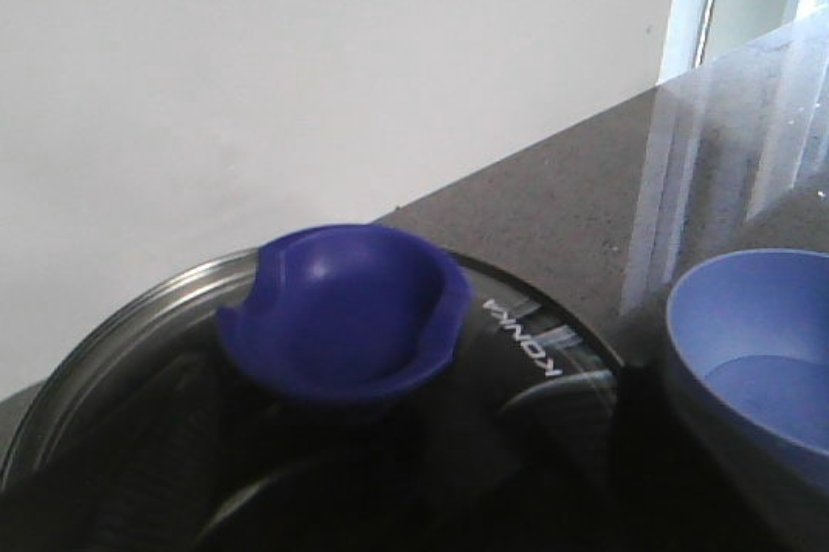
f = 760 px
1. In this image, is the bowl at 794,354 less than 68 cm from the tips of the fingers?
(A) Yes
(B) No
A
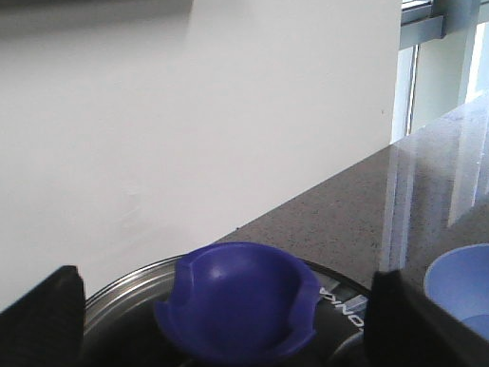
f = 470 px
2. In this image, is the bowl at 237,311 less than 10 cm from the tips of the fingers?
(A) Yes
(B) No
A
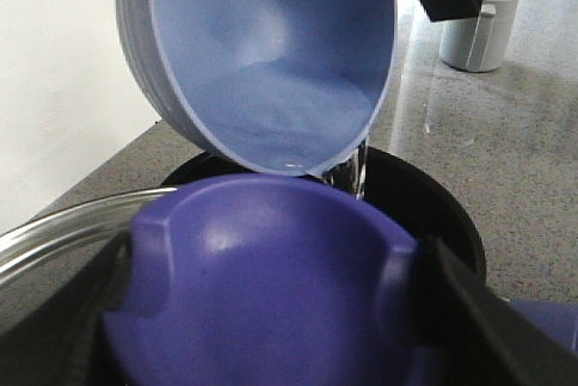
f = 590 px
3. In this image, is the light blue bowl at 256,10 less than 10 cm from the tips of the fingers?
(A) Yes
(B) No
B
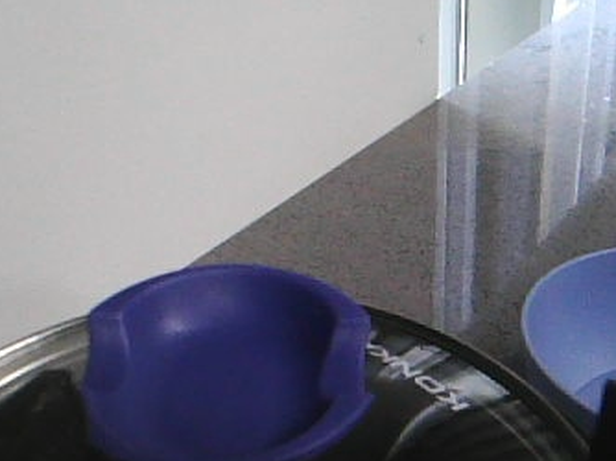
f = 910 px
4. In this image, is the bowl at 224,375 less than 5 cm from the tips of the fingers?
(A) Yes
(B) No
B
